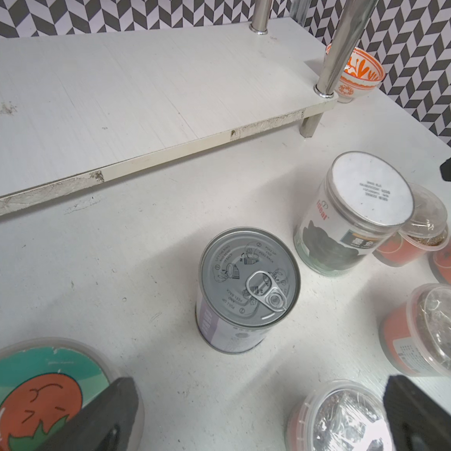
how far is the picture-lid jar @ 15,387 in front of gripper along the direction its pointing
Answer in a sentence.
The along-axis distance from the fingertips to the picture-lid jar @ 15,387 works out to 17 mm.
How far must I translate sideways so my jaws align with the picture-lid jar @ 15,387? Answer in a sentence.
I need to move sideways to line up with the picture-lid jar @ 15,387, and the move is 110 mm to the left.
